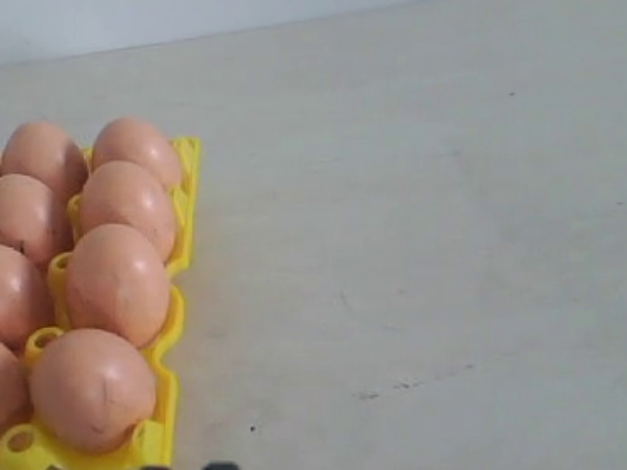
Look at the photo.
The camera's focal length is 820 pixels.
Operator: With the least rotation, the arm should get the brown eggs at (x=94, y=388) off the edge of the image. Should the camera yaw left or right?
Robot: right
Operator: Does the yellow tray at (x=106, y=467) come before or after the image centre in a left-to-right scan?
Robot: before
